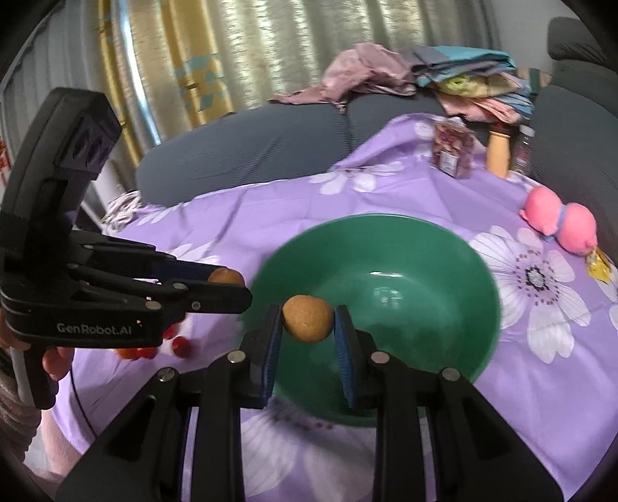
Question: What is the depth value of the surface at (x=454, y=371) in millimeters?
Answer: 63 millimeters

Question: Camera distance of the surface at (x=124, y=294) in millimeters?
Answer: 79 millimeters

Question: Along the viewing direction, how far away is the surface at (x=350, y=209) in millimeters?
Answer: 387 millimeters

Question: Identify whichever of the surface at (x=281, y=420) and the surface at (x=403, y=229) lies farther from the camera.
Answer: The surface at (x=403, y=229)

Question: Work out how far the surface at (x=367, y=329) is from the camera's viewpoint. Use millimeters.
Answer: 227 millimeters

